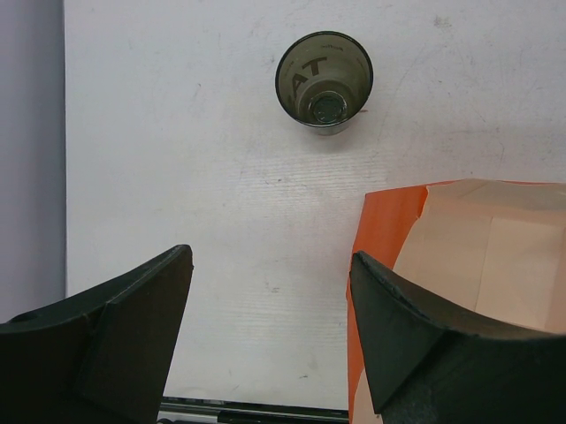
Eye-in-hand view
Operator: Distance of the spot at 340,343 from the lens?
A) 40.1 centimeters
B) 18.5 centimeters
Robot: A
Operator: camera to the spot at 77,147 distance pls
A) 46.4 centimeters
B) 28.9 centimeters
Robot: A
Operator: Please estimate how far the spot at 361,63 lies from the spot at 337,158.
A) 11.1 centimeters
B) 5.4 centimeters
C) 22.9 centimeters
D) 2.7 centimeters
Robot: A
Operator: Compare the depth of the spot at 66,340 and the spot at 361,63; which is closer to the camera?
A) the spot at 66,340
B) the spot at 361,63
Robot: A
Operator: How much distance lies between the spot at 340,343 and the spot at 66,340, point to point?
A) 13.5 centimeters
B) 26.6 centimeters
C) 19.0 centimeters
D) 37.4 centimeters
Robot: D
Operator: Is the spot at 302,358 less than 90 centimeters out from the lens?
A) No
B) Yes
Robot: B
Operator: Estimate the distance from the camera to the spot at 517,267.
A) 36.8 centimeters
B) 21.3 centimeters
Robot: A
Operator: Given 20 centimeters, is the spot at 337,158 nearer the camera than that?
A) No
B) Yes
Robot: A
